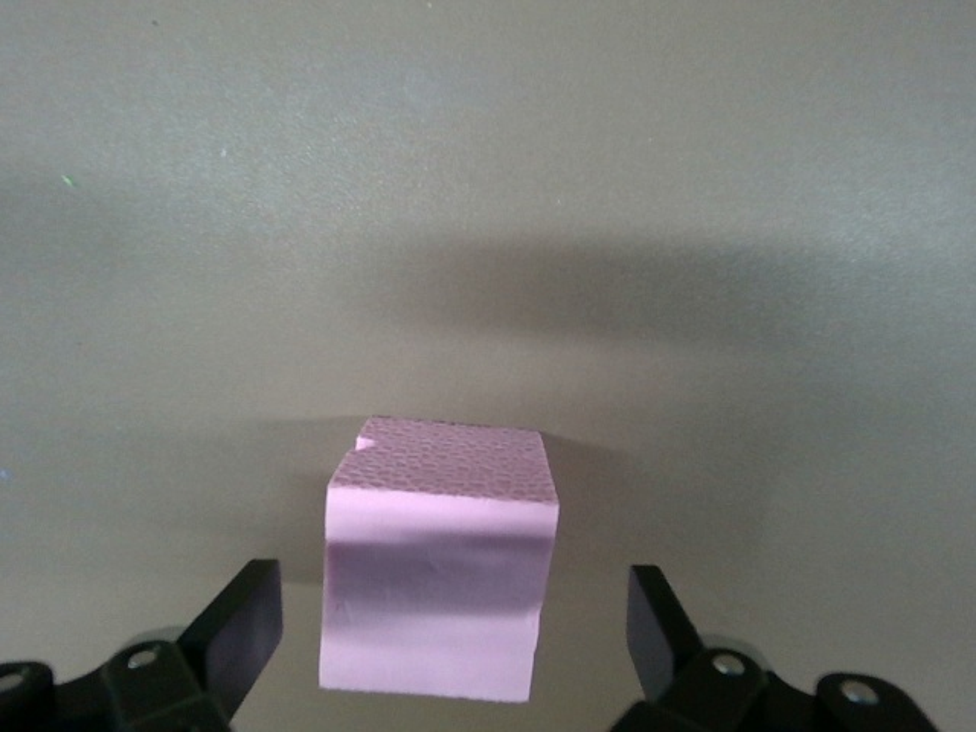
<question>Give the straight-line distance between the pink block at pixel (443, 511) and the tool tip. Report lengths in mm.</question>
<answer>29 millimetres</answer>
